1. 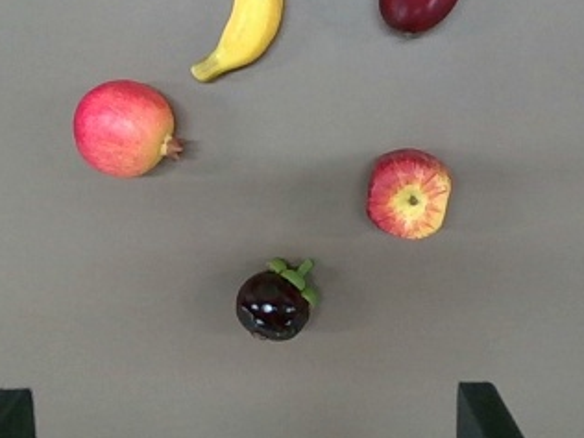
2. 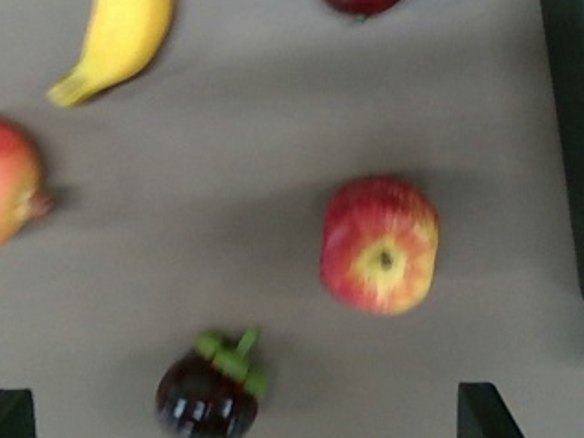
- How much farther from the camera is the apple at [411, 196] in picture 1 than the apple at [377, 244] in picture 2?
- 17.0 centimeters
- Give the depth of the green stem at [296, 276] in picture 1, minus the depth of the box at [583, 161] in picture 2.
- 23.9 centimeters
